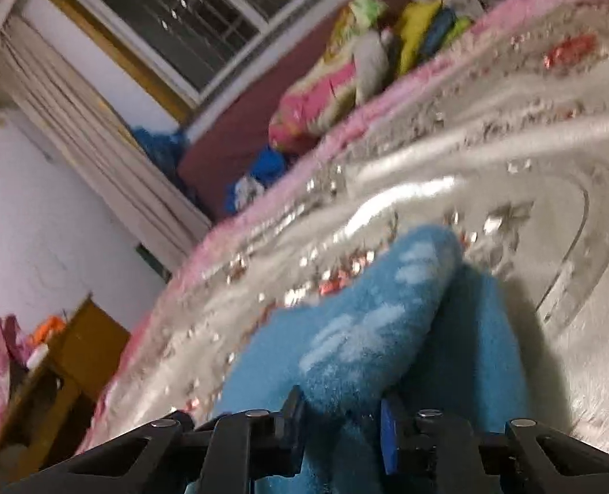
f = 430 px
From the lens, pixel (38, 336) is about 158.5 centimeters away.
From pixel (85, 165) to pixel (38, 336) it is 119.0 centimeters.
The picture puts pixel (7, 108) at a depth of 232.6 centimeters.
When pixel (494, 443) and pixel (584, 428) are compared by distance to the camera, the closer is pixel (494, 443).
